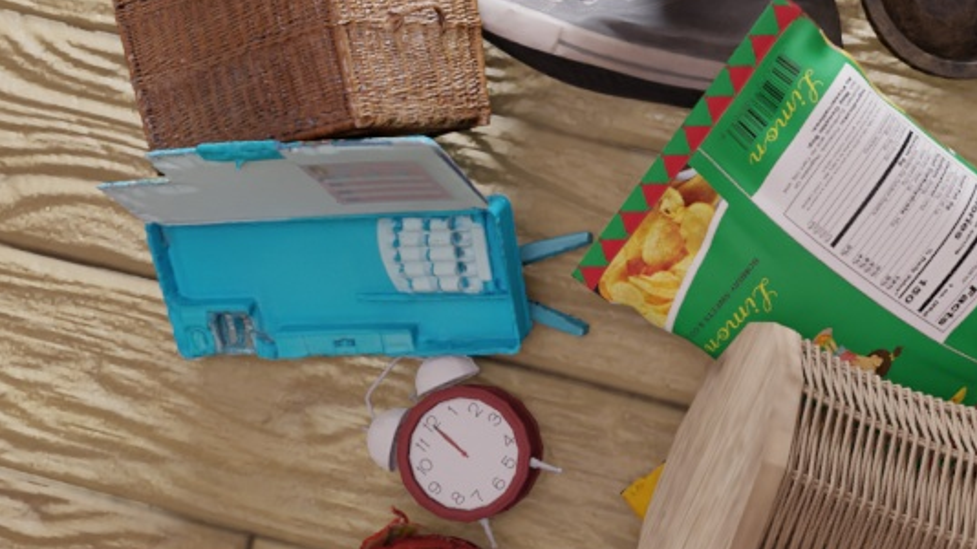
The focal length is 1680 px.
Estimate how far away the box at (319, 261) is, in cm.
97.5
